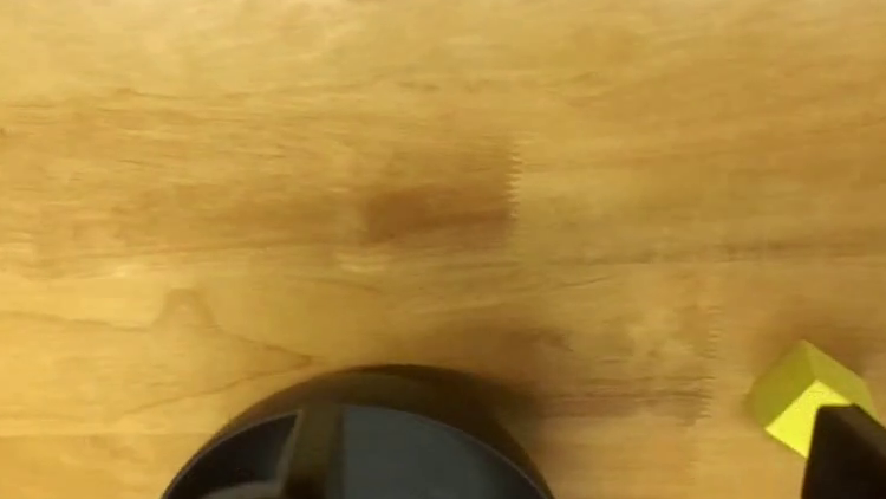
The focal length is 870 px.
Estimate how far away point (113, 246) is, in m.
0.356
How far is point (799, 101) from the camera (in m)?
0.313
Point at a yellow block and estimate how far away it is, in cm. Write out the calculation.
Pixel: (808, 383)
Opposite edges: (776, 438), (846, 368)
Size in pixels = sqrt((846 - 776)^2 + (438 - 368)^2) = 99 px
Actual size ≈ 4.1 cm
Depth = focal length * actual size / size in pixels = 870 * 4.1 / 99 = 36.0 cm
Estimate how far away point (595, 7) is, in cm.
30.5
